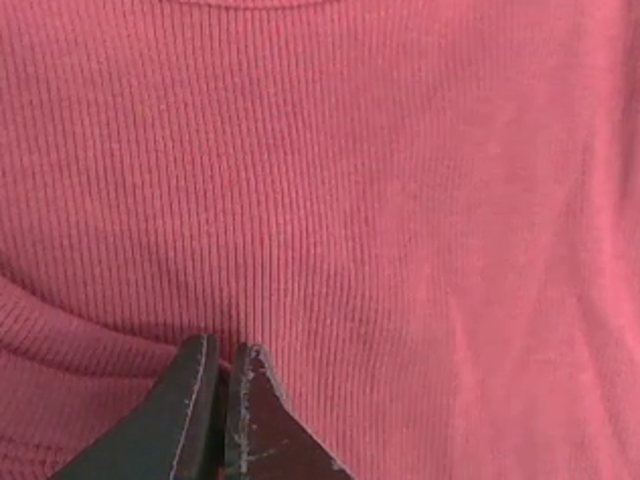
**Which is nearest the camera out of the spot at pixel <549, 468> and the spot at pixel <450, 84>?**
the spot at pixel <450, 84>

**Which is nearest the camera out of the spot at pixel <318, 472> and the spot at pixel <323, 312>?**
the spot at pixel <318, 472>

**Which is nearest the camera out of the spot at pixel <260, 361> and the spot at pixel <472, 389>?**
the spot at pixel <260, 361>

**I want to know how far the spot at pixel <17, 189> is from the camera.**
14.5 centimeters

